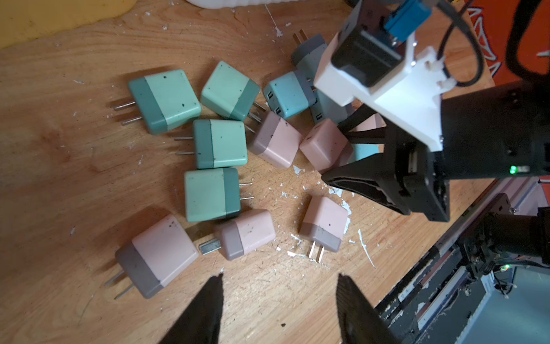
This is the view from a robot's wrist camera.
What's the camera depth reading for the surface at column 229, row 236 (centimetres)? Seen from the camera, the surface at column 229, row 236 lies at a depth of 17.6 centimetres.
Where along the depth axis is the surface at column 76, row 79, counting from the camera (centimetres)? From the viewpoint of this photo, the surface at column 76, row 79 is 17.8 centimetres away.
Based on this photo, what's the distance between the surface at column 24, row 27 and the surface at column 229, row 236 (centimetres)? The surface at column 24, row 27 and the surface at column 229, row 236 sit about 20.1 centimetres from each other.
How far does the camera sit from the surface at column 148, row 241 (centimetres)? Looking through the camera, the surface at column 148, row 241 is about 16.5 centimetres away.
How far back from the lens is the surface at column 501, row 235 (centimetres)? From where the picture was taken, the surface at column 501, row 235 is about 37.4 centimetres away.
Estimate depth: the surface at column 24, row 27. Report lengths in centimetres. Seen from the camera, the surface at column 24, row 27 lies at a depth of 15.1 centimetres.
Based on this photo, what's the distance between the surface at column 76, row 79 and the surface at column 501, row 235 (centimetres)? Taking depth into account, the surface at column 76, row 79 and the surface at column 501, row 235 are 60.7 centimetres apart.
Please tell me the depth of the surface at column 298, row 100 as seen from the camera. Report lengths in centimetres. The scene depth at the surface at column 298, row 100 is 23.5 centimetres.
